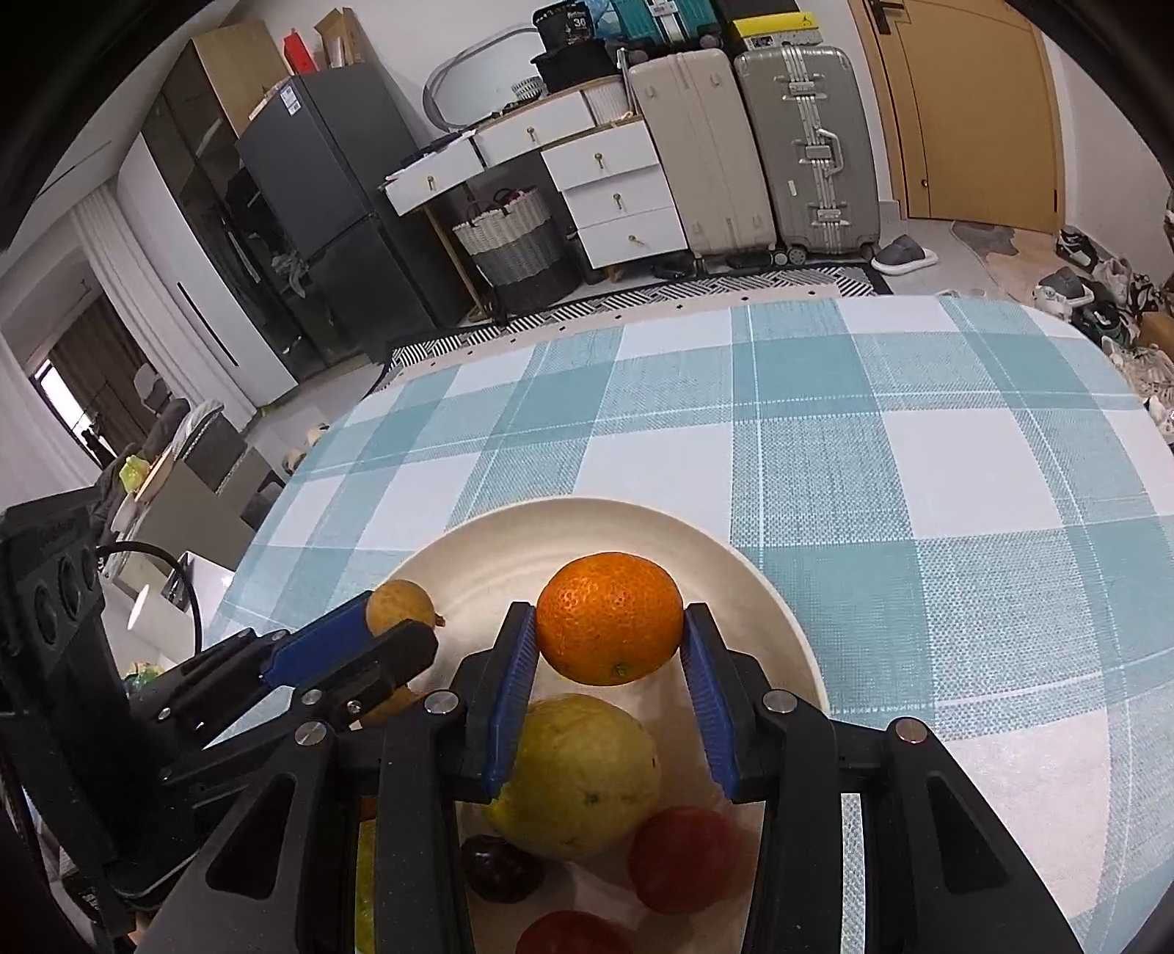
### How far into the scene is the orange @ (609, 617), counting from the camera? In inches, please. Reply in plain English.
Relative to the camera, the orange @ (609, 617) sits at a depth of 4.2in.

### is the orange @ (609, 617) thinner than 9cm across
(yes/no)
Yes.

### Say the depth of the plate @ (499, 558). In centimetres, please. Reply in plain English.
From the lens, the plate @ (499, 558) is about 19.0cm away.

